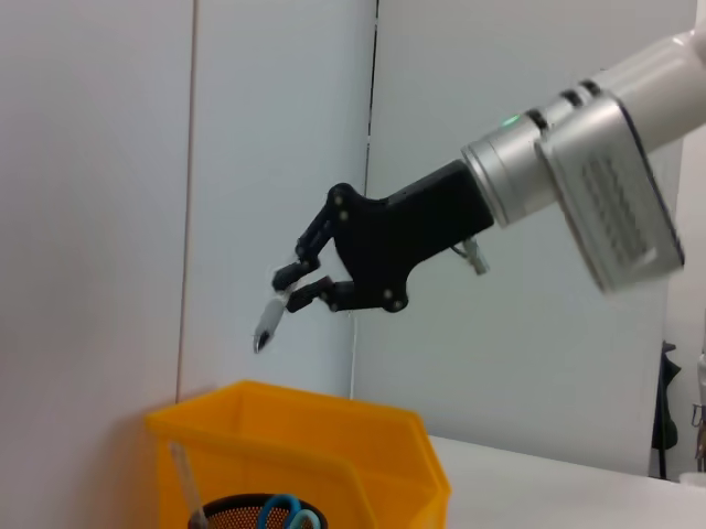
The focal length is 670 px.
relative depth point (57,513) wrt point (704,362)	-1.826 meters
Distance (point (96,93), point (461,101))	0.516 meters
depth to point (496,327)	0.887 meters
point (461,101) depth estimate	0.876 meters
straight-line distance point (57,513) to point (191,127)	0.325 meters
